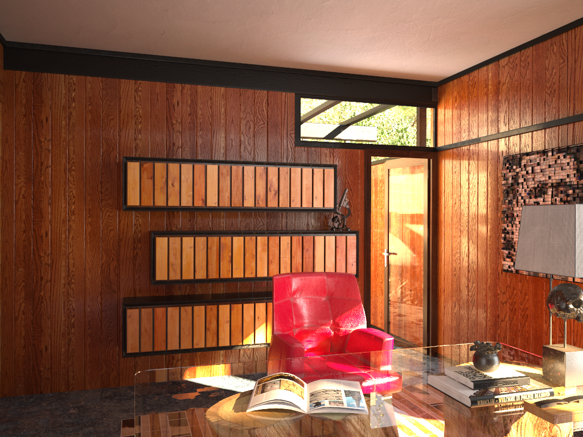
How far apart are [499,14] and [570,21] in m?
0.51

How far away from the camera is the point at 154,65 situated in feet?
13.0

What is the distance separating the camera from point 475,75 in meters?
4.20

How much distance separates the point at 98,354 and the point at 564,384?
3170mm

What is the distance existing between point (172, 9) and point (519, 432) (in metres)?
2.85

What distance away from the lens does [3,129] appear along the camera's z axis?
3.65 metres

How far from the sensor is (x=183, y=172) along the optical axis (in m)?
3.72

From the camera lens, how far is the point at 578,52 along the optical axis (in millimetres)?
3220

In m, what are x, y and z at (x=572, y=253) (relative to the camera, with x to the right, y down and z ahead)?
(1.05, 0.13, 1.89)

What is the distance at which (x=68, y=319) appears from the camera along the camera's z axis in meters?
3.79

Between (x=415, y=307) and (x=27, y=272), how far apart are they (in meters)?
3.41

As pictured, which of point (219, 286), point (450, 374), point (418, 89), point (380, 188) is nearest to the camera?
point (450, 374)

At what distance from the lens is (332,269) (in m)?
4.07

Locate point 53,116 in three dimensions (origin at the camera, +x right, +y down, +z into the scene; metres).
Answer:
(-1.77, -0.76, 3.75)

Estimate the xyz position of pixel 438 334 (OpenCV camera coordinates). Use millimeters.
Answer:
(1366, 1079, 4704)

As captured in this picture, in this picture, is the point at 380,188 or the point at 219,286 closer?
the point at 219,286

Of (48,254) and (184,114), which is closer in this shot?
(48,254)

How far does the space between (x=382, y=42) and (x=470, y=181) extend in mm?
1414

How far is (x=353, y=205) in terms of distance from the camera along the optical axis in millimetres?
4473

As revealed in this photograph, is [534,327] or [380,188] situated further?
[380,188]

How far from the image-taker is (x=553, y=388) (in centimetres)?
200

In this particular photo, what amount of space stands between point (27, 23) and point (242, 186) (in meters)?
1.80

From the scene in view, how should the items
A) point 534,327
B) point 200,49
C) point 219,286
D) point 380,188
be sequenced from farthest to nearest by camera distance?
1. point 380,188
2. point 219,286
3. point 200,49
4. point 534,327
